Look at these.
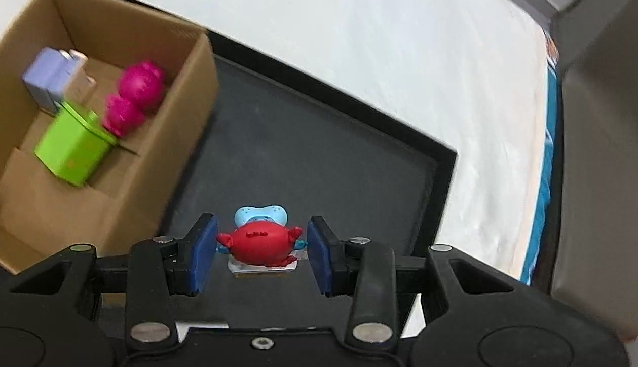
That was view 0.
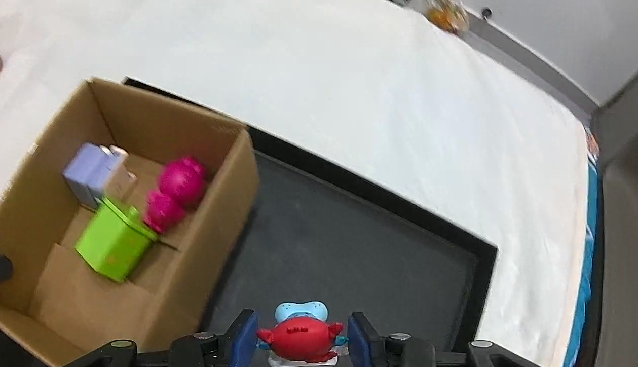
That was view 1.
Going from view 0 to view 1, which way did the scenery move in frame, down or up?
down
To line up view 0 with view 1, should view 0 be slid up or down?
down
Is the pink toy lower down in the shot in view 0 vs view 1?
no
